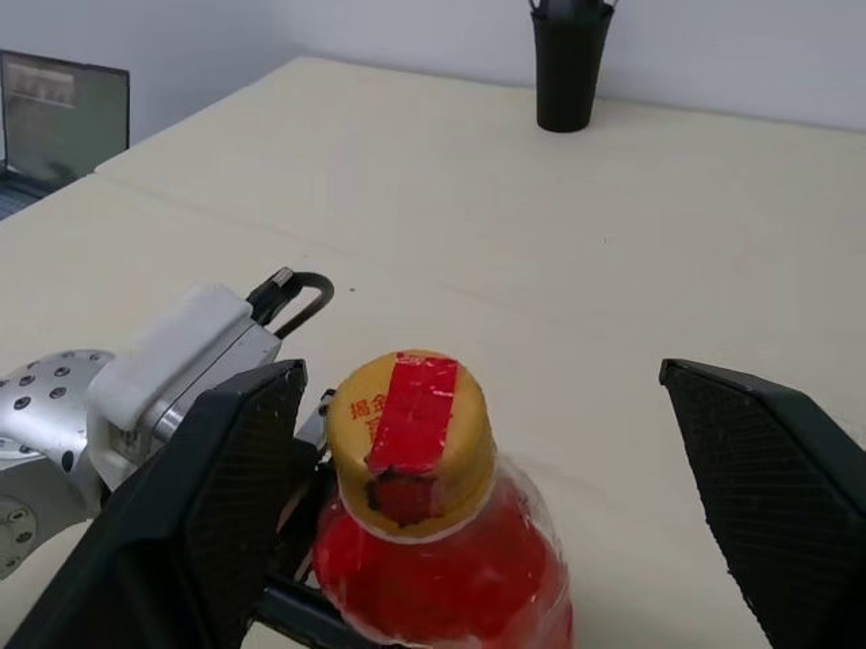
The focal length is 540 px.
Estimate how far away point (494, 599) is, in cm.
11.9
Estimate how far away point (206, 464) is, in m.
0.06
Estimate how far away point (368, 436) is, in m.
0.10
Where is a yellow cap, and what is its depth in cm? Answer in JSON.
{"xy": [416, 500], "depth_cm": 9.2}
